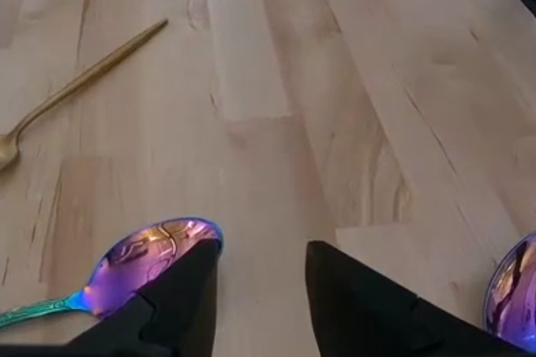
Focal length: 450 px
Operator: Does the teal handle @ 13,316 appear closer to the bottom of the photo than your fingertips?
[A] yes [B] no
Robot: A
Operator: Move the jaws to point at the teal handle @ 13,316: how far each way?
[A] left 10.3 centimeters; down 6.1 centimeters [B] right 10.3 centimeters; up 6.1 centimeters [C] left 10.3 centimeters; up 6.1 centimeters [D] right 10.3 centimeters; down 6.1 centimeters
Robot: A
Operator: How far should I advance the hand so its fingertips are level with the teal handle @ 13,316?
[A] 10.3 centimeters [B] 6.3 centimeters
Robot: B
